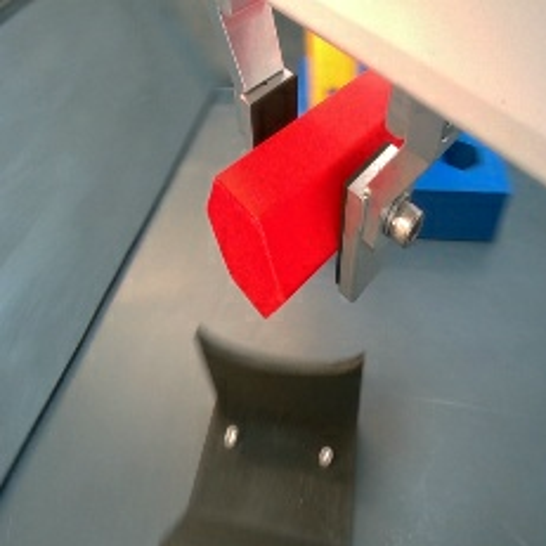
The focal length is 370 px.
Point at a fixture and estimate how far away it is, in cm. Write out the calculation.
Position in the image: (275, 464)
Opposite edges: (202, 459), (353, 483)
Apparent size = √((353 - 202)² + (483 - 459)²) = 153 px
True size ≈ 11.7 cm
Distance = focal length × true size / apparent size = 370 × 11.7 / 153 = 28.3 cm
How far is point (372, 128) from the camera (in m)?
0.122
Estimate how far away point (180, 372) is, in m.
0.336
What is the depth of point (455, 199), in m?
0.365
